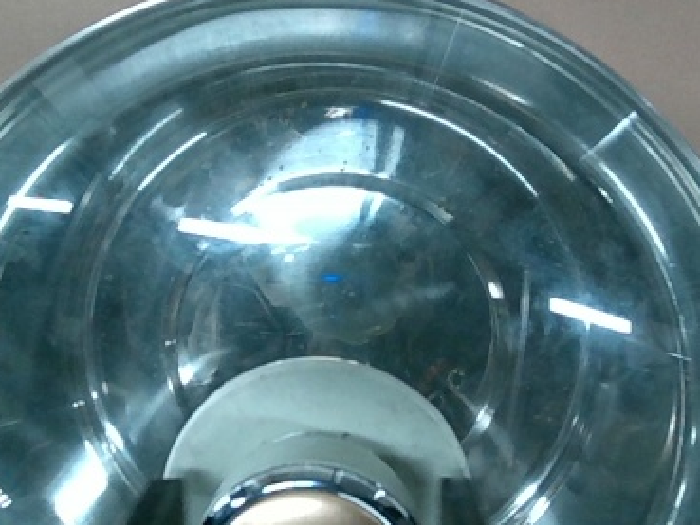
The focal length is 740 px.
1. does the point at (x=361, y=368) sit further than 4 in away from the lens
Yes.
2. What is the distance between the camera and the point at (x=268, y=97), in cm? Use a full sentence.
The point at (x=268, y=97) lies at roughly 18.4 cm from the camera.
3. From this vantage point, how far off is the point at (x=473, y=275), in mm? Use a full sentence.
The distance between the lens and the point at (x=473, y=275) is 194 mm.
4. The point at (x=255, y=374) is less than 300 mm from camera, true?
Yes.
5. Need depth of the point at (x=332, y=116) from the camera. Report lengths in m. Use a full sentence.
In this image, the depth of the point at (x=332, y=116) is roughly 0.186 m.
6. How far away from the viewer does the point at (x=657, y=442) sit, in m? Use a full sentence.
The point at (x=657, y=442) appears at a camera distance of 0.187 m.
